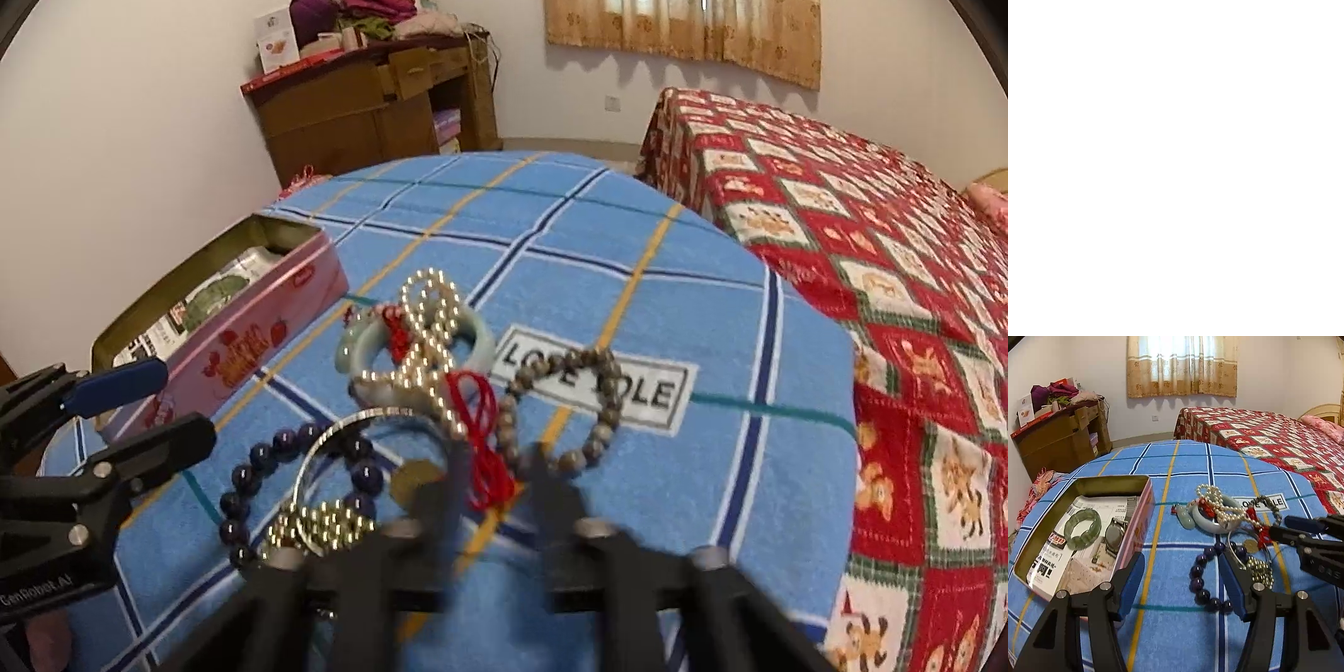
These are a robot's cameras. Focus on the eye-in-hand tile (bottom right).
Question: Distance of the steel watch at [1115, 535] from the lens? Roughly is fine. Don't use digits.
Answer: seven inches

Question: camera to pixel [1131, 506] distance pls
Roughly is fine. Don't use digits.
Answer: nine inches

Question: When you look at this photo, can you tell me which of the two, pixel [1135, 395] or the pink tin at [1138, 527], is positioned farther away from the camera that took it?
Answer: pixel [1135, 395]

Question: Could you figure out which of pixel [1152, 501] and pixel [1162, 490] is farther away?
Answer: pixel [1162, 490]

